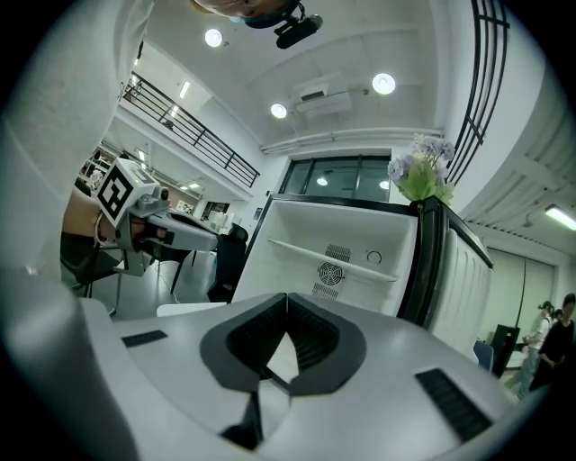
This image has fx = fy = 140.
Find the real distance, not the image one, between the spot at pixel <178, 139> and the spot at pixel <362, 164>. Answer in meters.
They're about 5.415 meters apart.
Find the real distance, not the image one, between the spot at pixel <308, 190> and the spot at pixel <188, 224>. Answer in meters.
They're about 4.325 meters apart.
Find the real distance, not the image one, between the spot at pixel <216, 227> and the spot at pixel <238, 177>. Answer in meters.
They're about 2.142 meters apart.
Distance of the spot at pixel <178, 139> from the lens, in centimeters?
It's about 278.2 centimeters away.
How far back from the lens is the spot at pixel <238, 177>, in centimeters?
The camera is 471.4 centimeters from the spot at pixel <238, 177>.
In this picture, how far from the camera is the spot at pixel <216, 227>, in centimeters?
Roughly 505.4 centimeters.
